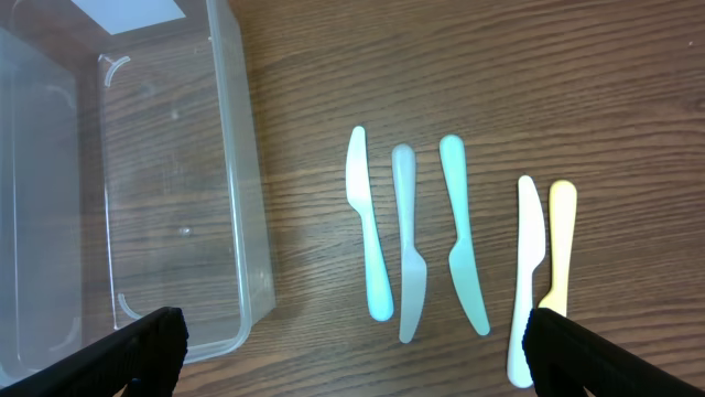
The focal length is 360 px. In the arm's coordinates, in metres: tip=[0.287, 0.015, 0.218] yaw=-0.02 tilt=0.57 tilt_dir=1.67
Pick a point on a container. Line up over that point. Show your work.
Container: at (133, 225)
Going straight down, the gripper lands at: (370, 271)
Error right in the image ≈ -0.235 m
Error up in the image ≈ 0.040 m
Image right, in the arm's axes = (cos(yaw), sin(yaw)) = (cos(-0.02), sin(-0.02)) = (1.000, -0.020)
Image up, in the arm's axes = (-sin(yaw), cos(yaw)) = (0.020, 1.000)
Move = error right × image right + error up × image up = -0.235 × (1.000, -0.020) + 0.040 × (0.020, 1.000) = (-0.234, 0.045) m
New position = tip + move = (0.287, 0.015) + (-0.234, 0.045) = (0.053, 0.060) m
Distance to move = √((-0.234)² + 0.045²) = 0.238 m
Lined up before the move (within 0.02 m)? 0.238 ≥ 0.02, so no
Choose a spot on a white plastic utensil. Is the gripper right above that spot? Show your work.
White plastic utensil: at (402, 153)
Going straight down, the gripper lands at: (370, 271)
Error right in the image ≈ 0.030 m
Error up in the image ≈ 0.106 m
Image right, in the arm's axes = (cos(yaw), sin(yaw)) = (cos(-0.02), sin(-0.02)) = (1.000, -0.020)
Image up, in the arm's axes = (-sin(yaw), cos(yaw)) = (0.020, 1.000)
Move = error right × image right + error up × image up = 0.030 × (1.000, -0.020) + 0.106 × (0.020, 1.000) = (0.032, 0.105) m
New position = tip + move = (0.287, 0.015) + (0.032, 0.105) = (0.319, 0.120) m
Distance to move = √(0.032² + 0.105²) = 0.110 m
Lined up (within 0.02 m)? 0.110 ≥ 0.02, so no
